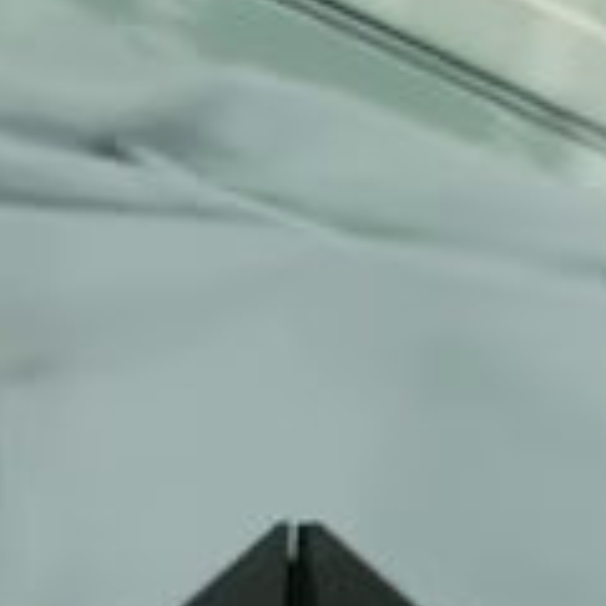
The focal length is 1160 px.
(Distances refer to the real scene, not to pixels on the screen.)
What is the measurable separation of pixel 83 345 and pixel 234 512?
89 millimetres

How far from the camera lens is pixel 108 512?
46.1 cm

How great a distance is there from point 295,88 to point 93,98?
0.079 metres

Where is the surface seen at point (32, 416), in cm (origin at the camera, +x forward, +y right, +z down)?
(45.9, -10.8, 4.5)

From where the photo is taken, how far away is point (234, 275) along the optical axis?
1.493 ft

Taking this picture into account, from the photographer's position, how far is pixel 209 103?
0.460 meters

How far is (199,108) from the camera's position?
0.461 metres

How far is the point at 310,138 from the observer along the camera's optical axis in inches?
18.11

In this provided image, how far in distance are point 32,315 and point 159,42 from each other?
11.8 cm

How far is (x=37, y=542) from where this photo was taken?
18.23 inches

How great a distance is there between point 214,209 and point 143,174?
0.031m

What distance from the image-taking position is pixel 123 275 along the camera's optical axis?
45.4cm

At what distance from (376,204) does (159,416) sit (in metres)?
0.121

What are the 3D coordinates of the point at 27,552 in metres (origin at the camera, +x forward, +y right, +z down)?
(0.464, -0.111, 0.101)

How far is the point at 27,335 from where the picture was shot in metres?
0.457

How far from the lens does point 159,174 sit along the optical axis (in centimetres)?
45.6

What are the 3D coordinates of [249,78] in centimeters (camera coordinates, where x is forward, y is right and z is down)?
(45.8, -2.1, -8.9)

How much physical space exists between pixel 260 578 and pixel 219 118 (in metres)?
0.317
